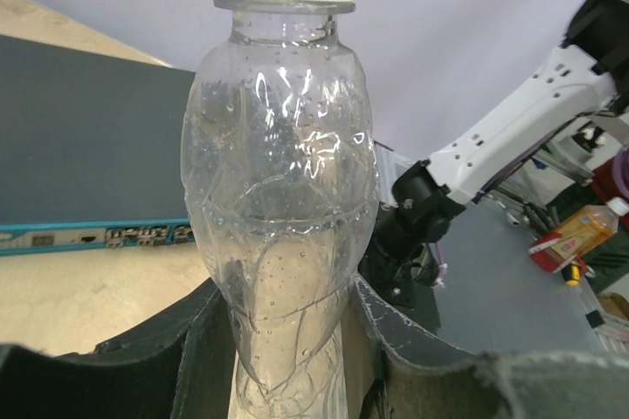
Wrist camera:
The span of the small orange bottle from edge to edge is 2.7 inches.
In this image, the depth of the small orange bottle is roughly 27.5 inches.
